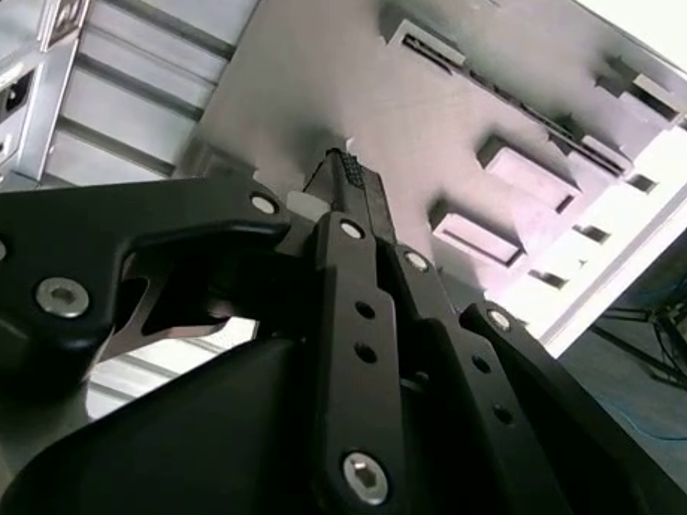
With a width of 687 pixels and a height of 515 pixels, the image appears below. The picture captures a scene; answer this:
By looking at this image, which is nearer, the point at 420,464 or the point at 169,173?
the point at 420,464

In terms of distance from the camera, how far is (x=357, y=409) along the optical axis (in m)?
0.08

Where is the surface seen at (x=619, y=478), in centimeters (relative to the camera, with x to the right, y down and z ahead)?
(4.2, 3.4, 9.4)

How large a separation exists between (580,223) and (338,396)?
0.33 meters

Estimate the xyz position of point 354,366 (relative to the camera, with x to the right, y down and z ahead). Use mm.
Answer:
(1, 15, 83)

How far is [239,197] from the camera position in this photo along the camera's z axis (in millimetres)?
118

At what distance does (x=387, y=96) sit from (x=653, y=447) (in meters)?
1.86

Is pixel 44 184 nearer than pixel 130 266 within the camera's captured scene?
No

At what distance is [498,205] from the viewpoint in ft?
1.15

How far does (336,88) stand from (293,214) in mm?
191

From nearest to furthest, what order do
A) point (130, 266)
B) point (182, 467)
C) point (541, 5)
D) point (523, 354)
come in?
point (182, 467) → point (130, 266) → point (523, 354) → point (541, 5)

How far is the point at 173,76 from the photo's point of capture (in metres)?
0.31

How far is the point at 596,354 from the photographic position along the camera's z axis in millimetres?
1577

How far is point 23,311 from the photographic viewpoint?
69 millimetres

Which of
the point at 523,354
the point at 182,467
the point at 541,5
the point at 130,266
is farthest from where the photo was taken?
the point at 541,5

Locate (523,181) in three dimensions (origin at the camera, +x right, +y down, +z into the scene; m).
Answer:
(0.098, -0.042, 0.329)

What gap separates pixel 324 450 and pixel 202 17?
27.4 cm

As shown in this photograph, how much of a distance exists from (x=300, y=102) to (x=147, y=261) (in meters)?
0.23

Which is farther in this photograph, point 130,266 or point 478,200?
point 478,200

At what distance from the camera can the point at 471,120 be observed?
31.9 centimetres

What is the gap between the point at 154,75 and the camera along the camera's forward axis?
307 millimetres

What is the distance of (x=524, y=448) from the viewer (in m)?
0.08

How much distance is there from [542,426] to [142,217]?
78 millimetres
